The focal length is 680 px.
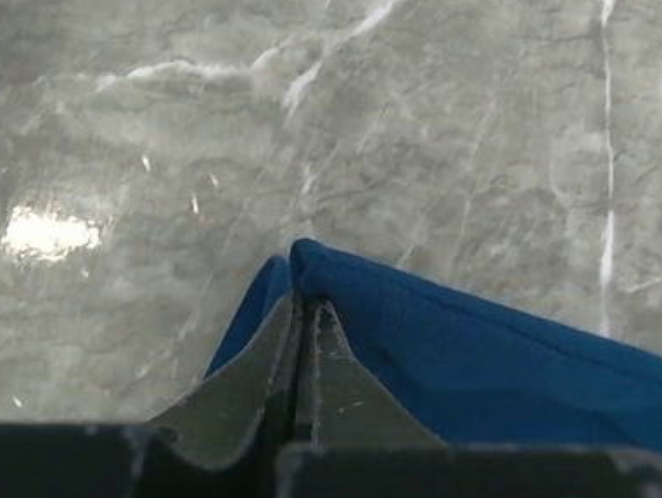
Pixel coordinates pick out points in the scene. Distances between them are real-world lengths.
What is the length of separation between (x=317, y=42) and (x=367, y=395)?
178 millimetres

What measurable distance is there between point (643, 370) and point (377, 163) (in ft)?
0.428

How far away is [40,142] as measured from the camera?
21.5cm

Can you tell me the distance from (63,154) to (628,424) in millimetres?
226

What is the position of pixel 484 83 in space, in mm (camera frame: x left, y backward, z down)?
(-60, -262, -65)

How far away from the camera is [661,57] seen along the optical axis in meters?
0.289

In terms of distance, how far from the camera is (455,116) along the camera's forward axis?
0.848 ft

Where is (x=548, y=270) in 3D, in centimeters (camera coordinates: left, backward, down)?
(-8.7, -26.9, 0.9)

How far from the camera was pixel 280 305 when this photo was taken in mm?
138

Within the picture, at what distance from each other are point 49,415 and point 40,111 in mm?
97

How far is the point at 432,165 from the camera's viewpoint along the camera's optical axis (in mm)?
255

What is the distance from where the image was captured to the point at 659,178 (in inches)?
11.28

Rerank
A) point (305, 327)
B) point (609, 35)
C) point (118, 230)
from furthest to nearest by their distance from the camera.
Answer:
point (609, 35), point (118, 230), point (305, 327)

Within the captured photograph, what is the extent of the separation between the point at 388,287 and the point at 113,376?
94 millimetres

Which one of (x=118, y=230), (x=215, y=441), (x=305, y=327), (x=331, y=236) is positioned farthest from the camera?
(x=331, y=236)

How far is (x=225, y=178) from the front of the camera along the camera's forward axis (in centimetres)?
23.2

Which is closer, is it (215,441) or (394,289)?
(215,441)

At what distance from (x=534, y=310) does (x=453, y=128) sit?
78 millimetres

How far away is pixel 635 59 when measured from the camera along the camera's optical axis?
284 mm

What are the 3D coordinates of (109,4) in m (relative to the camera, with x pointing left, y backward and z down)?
(0.073, -0.221, -0.081)

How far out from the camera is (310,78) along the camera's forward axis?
241 mm

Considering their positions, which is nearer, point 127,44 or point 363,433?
point 363,433
